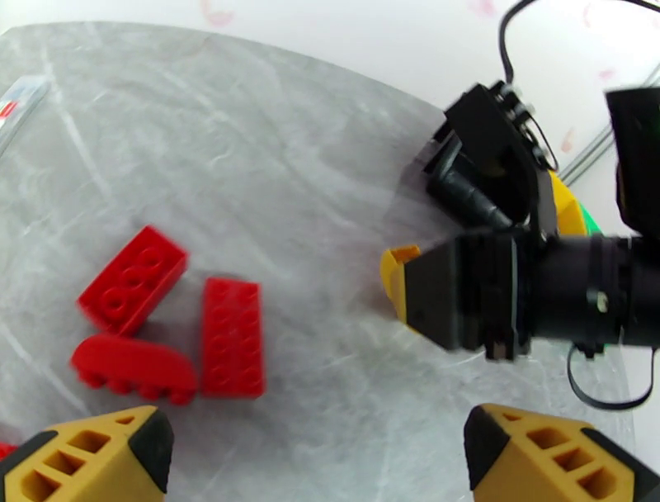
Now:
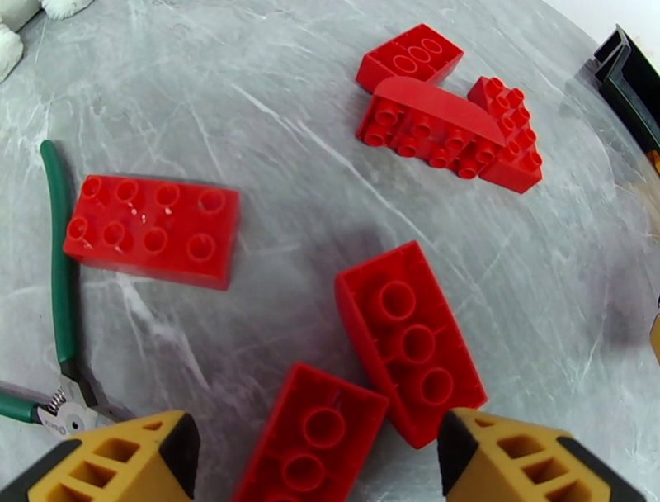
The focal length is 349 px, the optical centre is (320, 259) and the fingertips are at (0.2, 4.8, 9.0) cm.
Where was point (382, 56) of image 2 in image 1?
[92, 296]
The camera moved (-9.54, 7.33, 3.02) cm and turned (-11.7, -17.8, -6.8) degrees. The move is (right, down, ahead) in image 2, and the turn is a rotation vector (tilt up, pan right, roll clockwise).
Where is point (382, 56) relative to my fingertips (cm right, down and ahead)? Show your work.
Match in image 1: (92, 296)
Lens distortion: too large to triangulate
Depth ≈ 14.7 cm
Right of the camera ≈ 3.0 cm
Down from the camera ≈ -10.0 cm
From the fingertips = (right, down, depth) − fingertips = (3.0, -10.0, 14.7) − (0.2, 4.8, 9.0) = (2.8, -14.8, 5.7) cm
Between the fingers? no
